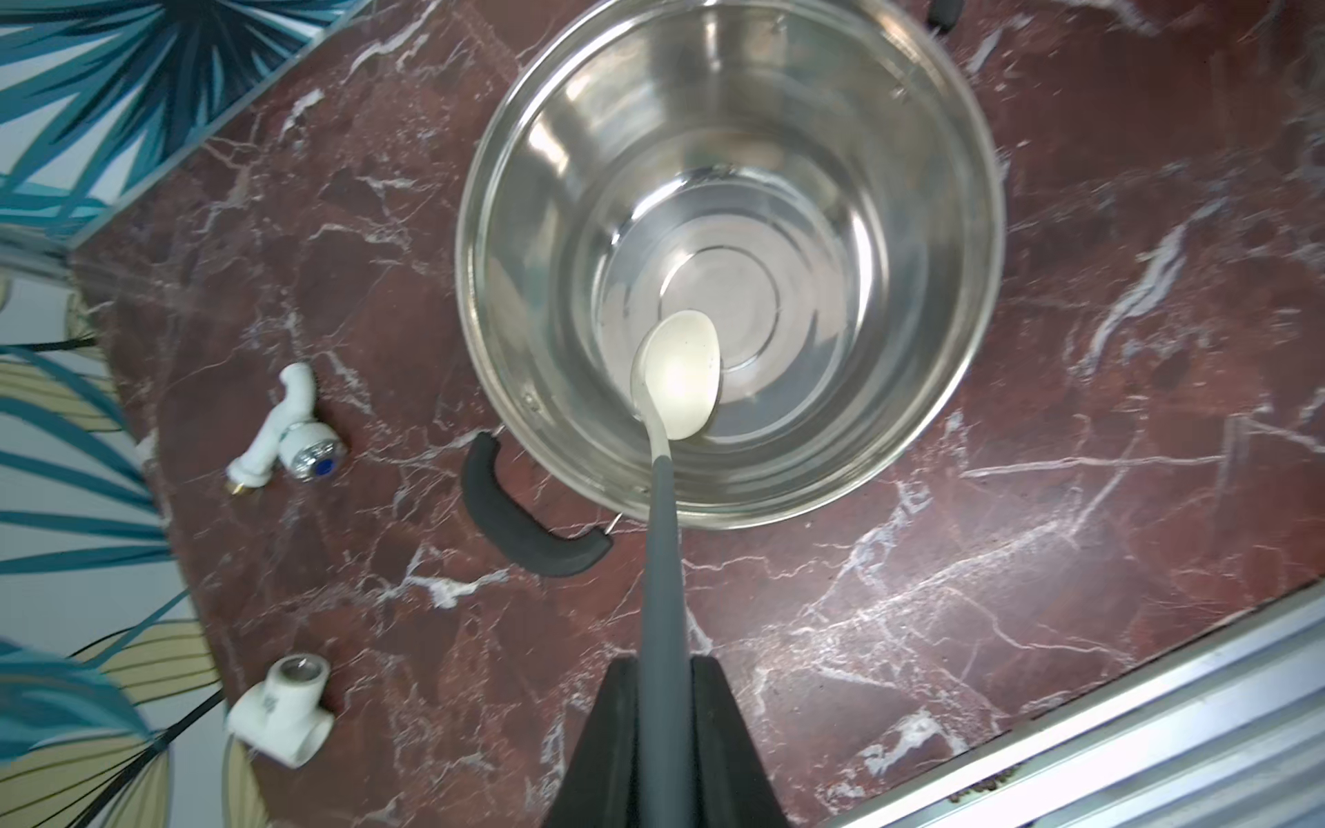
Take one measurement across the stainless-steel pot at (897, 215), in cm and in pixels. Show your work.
True span ≈ 25.9 cm
Opposite edges: (455, 264), (1002, 264)
Apparent span = 1002 - 455 = 547 px
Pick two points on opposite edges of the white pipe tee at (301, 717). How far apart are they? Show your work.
True span ≈ 6.4 cm
Opposite edges: (263, 681), (325, 740)
Apparent span = sqrt((325 - 263)^2 + (740 - 681)^2) = 86 px
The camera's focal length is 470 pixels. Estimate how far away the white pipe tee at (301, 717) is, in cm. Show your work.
Distance from the camera = focal length * true span / apparent span = 470 * 6.4 / 86 = 35.0 cm
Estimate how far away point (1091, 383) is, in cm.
29.6
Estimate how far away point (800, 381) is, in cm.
32.4
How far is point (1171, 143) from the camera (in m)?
0.296
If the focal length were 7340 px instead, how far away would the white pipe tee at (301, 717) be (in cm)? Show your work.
Distance from the camera = focal length * true span / apparent span = 7340 * 6.4 / 86 = 546.2 cm
